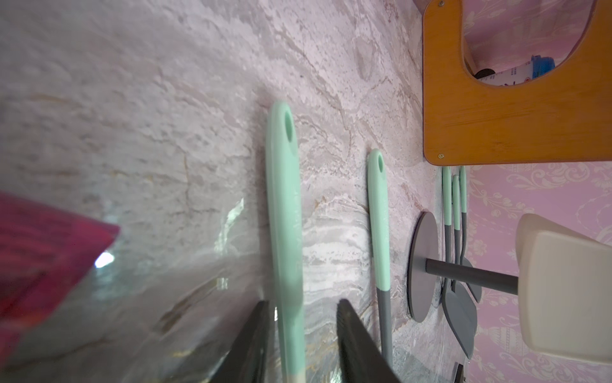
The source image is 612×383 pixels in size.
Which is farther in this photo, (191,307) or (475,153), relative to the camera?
(475,153)

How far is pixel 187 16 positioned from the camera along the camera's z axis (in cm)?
7.4

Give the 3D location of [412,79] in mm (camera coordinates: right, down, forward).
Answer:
(126, -118, 249)

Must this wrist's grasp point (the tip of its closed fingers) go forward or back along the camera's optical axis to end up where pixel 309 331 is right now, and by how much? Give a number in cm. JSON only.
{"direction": "forward", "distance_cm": 3.0}

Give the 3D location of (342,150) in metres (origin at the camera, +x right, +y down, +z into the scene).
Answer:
(0.027, -0.024, 0.146)

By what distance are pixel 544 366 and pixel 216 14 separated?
1124 mm

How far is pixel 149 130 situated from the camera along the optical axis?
0.067m

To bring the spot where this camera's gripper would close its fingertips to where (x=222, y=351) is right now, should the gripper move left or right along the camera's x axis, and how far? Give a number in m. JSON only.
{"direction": "left", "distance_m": 0.033}

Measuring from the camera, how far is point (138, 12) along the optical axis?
0.209 feet

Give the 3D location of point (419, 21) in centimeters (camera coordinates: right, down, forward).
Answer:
(14.3, -19.2, 26.3)

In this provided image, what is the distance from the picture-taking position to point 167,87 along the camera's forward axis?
0.070 metres

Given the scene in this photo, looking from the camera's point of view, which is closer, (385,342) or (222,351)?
(222,351)

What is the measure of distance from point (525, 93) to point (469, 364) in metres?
0.984

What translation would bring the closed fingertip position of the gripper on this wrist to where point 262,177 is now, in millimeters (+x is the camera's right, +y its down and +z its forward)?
(-19, -55, 3)

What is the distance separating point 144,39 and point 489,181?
36.03 inches

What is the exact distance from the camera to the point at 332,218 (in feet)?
0.457

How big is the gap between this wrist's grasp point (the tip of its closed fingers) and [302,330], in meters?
0.016

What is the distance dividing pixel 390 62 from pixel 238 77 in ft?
0.555

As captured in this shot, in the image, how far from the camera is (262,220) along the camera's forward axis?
0.325 feet

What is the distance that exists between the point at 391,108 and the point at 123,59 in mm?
200

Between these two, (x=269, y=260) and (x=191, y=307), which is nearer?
(x=191, y=307)

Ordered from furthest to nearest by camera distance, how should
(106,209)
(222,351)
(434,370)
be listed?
(434,370), (222,351), (106,209)

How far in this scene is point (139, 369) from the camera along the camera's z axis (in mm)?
66

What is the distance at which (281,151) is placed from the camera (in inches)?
3.52

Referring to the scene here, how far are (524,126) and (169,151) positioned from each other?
1.030 feet

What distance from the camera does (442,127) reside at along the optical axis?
10.56 inches

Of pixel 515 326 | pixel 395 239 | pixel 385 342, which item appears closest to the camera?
pixel 385 342
